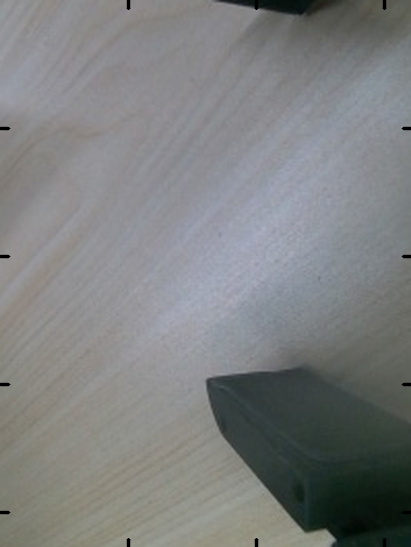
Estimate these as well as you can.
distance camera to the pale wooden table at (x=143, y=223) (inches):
5.7
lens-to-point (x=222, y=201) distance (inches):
5.1
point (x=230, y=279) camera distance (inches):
5.2
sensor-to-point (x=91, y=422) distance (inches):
6.4
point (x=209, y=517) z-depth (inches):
5.6
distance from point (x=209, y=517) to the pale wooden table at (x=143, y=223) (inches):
3.6
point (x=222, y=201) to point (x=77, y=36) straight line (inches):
3.3
